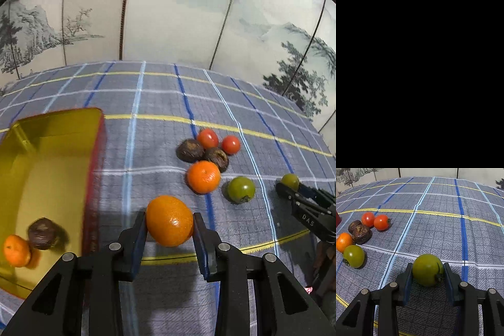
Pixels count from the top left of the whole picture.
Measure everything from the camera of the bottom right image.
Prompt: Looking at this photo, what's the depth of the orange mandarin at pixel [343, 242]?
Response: That's 12.6cm.

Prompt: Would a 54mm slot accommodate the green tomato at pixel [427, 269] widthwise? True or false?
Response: true

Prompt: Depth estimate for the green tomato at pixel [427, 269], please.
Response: 9.3cm from the camera.

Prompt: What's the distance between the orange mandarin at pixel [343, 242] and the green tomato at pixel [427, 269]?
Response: Roughly 15.2cm.

